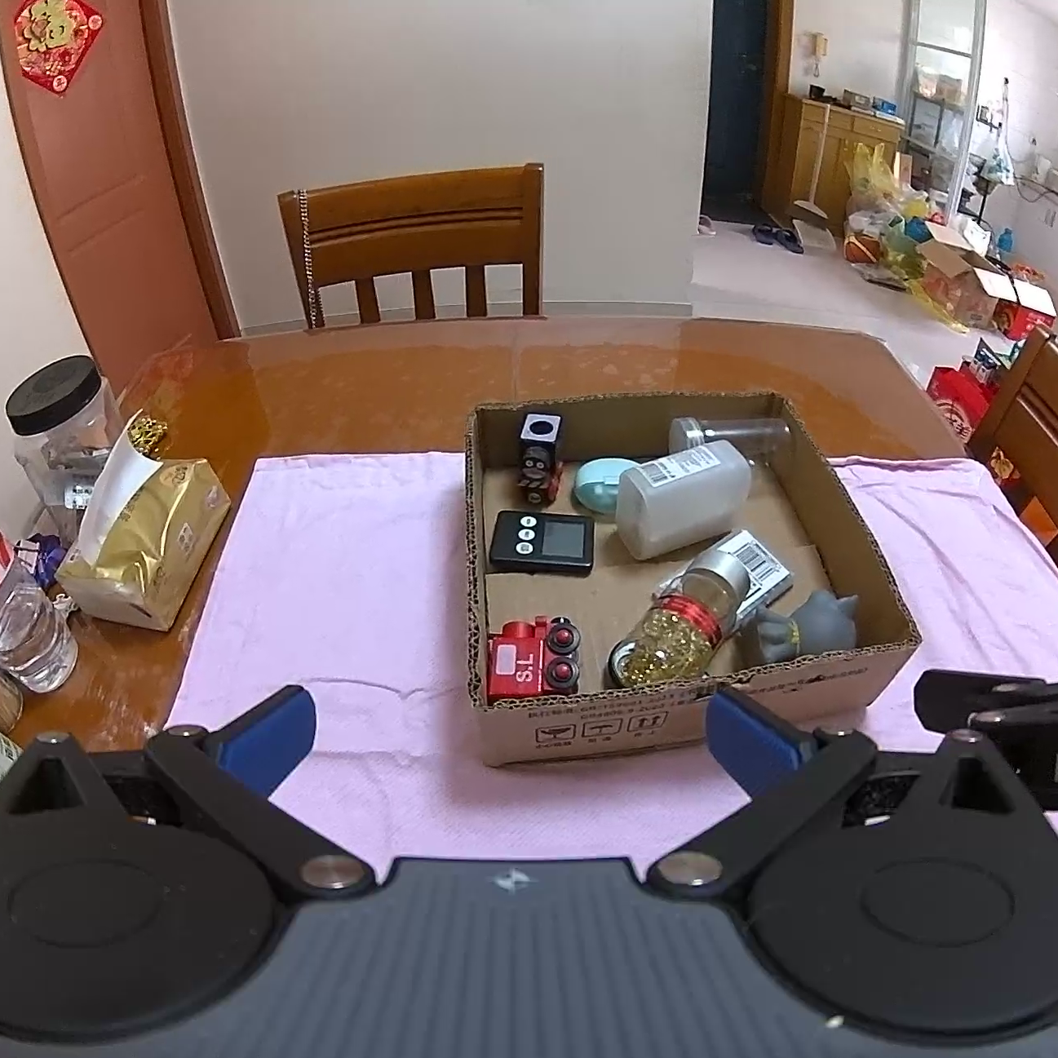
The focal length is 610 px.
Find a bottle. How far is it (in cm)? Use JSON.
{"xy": [674, 642], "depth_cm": 30.5}
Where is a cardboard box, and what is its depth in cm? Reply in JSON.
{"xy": [801, 513], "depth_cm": 42.6}
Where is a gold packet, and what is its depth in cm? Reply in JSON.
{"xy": [152, 517], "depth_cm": 39.2}
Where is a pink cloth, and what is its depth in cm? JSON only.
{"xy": [338, 579], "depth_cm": 42.3}
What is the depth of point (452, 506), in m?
0.47
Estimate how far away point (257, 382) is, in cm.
61.1
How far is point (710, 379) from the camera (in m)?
0.58
